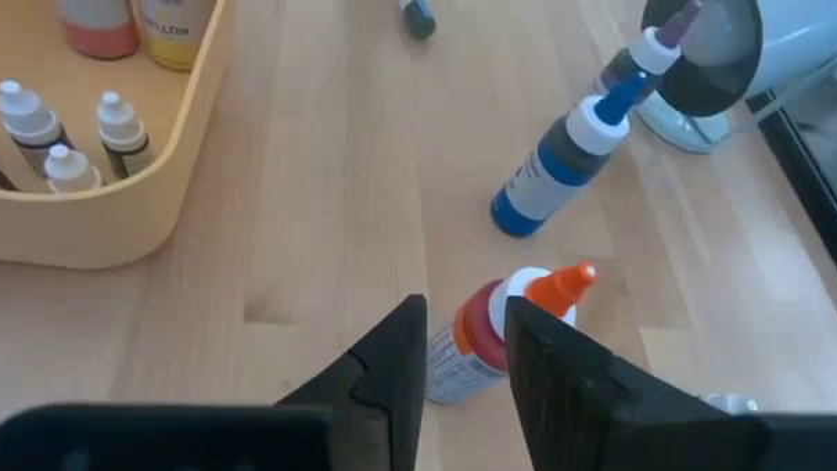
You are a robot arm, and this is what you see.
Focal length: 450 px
- If you trim the photo inward from its right edge, which gets cut off first, the smaller bottle at (121, 126) or the blue bottle at (567, 160)?
- The blue bottle
- A box must be placed so both the blue bottle at (567, 160) and the smaller bottle at (121, 126) are to its left in the image. Which one should it sit just beside, the blue bottle at (567, 160) or the smaller bottle at (121, 126)?
- The blue bottle
